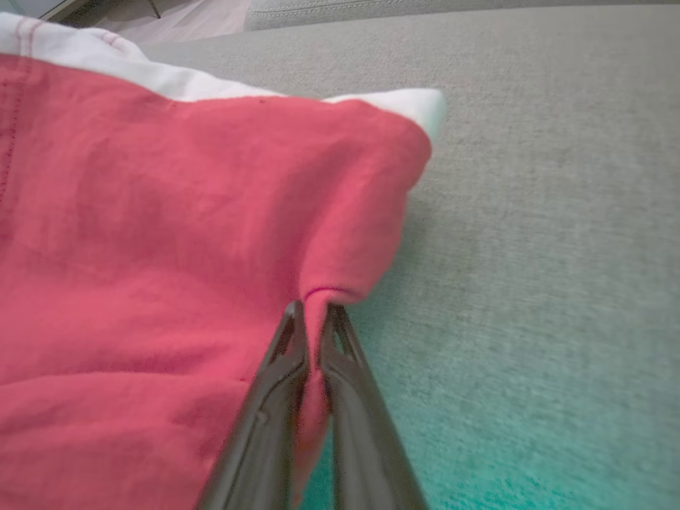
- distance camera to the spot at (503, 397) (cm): 9.4
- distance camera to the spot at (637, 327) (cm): 9.8
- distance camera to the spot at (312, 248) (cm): 9.7
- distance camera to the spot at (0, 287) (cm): 11.3
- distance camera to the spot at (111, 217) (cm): 11.0
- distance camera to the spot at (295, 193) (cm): 9.8
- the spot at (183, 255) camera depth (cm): 10.7
